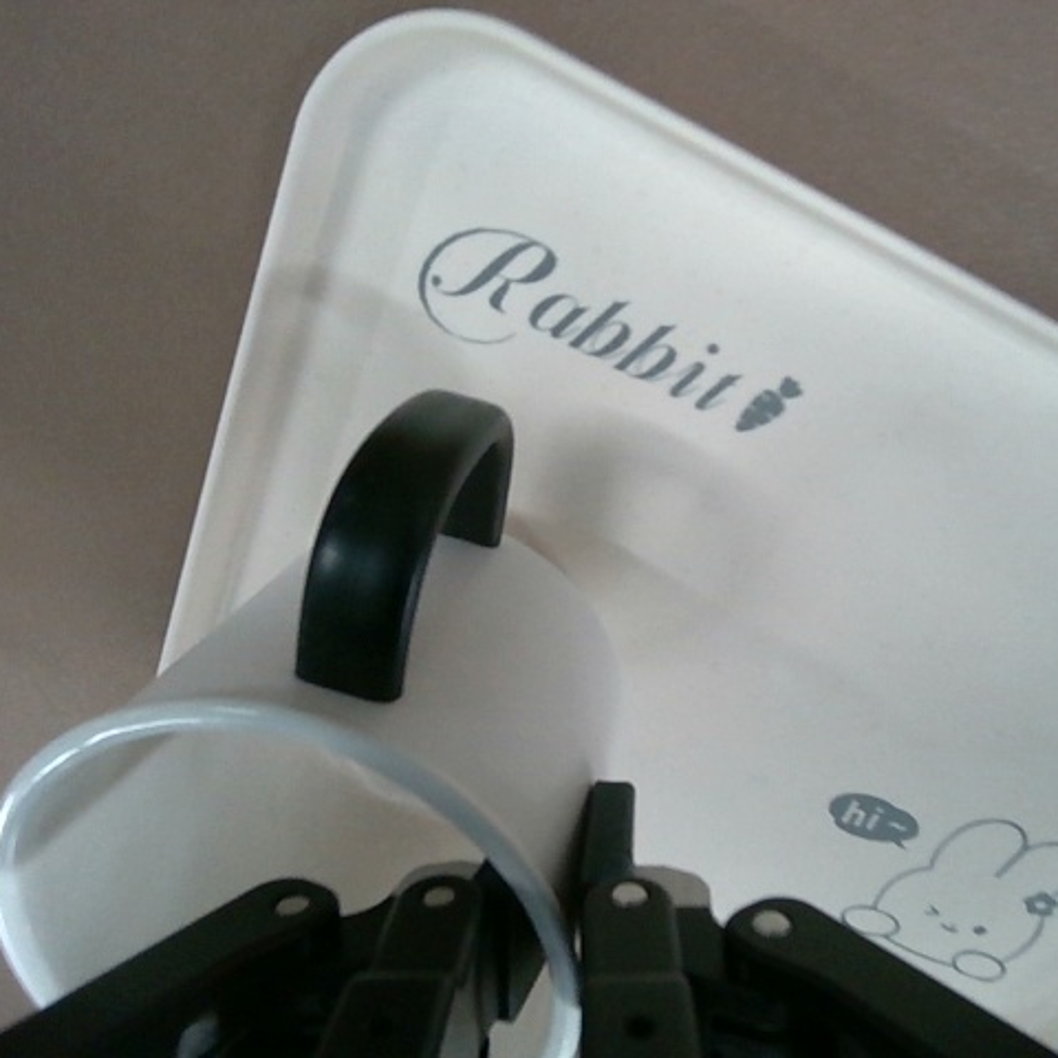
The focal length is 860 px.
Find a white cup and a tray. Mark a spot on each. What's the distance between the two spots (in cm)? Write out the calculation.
White cup: at (236, 776), depth: about 18.1 cm
Tray: at (962, 607), depth: about 21.4 cm
Difference in the image plane: about 17.0 cm
Depth difference = 21.4 - 18.1 = 3.3 cm
Total distance = sqrt(difference in the image plane^2 + depth difference^2) = sqrt(17.0^2 + 3.3^2) = 17.3 cm
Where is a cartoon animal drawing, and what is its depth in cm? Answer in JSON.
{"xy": [970, 909], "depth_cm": 26.2}
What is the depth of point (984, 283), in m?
0.180
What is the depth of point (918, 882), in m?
0.259
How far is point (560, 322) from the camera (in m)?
0.189
